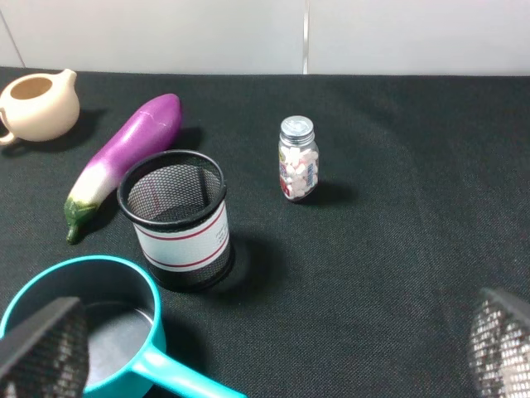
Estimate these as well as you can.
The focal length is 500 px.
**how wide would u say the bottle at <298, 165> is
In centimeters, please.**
4 centimeters

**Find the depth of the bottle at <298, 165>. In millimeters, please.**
493 millimeters

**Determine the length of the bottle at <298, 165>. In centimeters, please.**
9 centimeters

